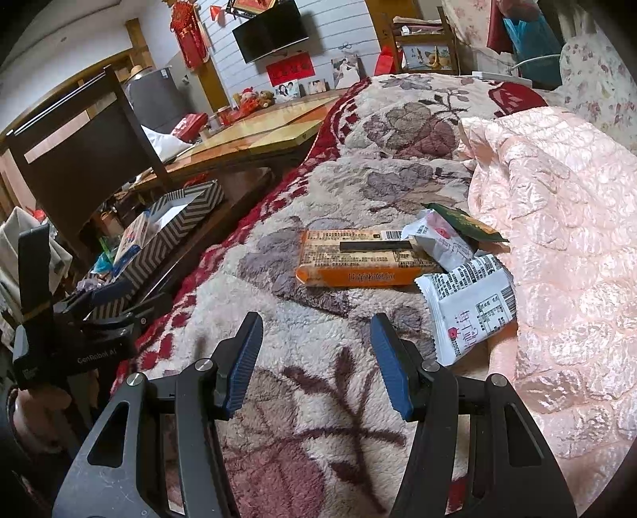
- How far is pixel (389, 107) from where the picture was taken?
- Around 38.5 cm.
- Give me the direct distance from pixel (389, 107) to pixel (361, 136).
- ~8.4 cm
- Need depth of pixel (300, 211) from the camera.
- The depth is 30.6 cm.
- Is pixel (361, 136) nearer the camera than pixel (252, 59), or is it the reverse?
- Pixel (361, 136) is the nearer one.
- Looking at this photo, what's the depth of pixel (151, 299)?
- I'd estimate 16.5 cm.
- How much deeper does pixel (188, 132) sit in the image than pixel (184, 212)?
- 100.4 cm, approximately.
